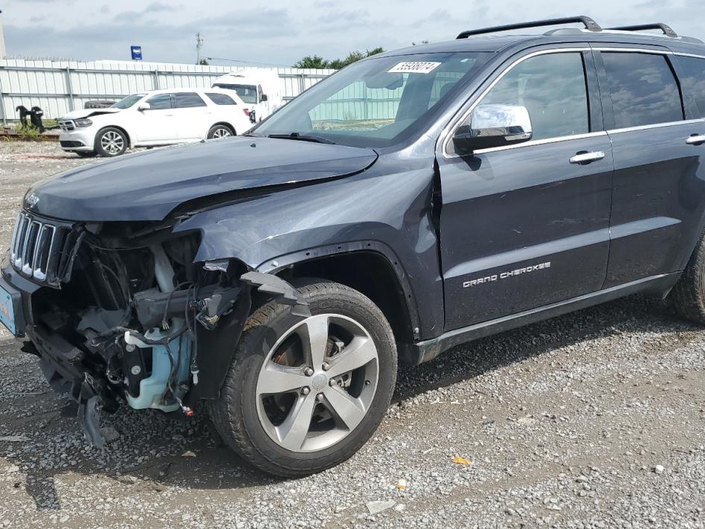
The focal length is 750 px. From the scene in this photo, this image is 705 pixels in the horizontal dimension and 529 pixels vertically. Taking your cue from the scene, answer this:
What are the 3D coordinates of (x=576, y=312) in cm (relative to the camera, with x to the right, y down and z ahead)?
(167, 36, 551)

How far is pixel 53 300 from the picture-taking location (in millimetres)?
3587

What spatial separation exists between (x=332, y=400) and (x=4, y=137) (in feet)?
74.8

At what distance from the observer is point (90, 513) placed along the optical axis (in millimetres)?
3136

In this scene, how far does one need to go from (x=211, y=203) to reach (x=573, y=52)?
7.58 ft

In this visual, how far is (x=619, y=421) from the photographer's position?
3.79m

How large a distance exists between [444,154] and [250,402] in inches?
58.0

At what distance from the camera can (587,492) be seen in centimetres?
313

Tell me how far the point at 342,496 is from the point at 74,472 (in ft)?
4.07

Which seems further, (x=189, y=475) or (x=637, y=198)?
(x=637, y=198)

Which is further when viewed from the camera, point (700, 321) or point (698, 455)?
point (700, 321)

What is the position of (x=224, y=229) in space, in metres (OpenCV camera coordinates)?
(-0.51, -0.14, 3.04)

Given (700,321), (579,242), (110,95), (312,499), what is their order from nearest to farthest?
1. (312,499)
2. (579,242)
3. (700,321)
4. (110,95)

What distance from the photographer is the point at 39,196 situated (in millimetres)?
3554

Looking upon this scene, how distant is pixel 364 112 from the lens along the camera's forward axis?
165 inches

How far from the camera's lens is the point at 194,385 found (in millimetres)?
3111

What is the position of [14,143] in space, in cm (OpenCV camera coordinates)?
(-961, -345, 2206)

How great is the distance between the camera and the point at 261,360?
311 centimetres

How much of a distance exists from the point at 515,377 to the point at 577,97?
5.38 feet

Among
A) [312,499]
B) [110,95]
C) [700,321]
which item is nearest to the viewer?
[312,499]

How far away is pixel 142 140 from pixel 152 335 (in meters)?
15.9

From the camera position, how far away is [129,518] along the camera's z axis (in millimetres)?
3087

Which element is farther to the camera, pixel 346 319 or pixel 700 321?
pixel 700 321
